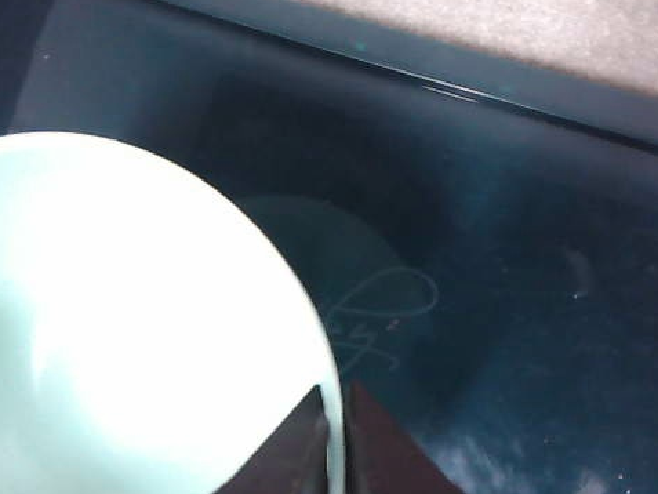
pixel 264,152 depth from viewpoint: 0.171m.
pixel 410,75 depth value: 0.159m.
closer one (pixel 646,333, pixel 264,80): Pixel 646,333.
estimated depth of pixel 378,86: 0.163m.
distance from camera to pixel 369,15: 0.166m.
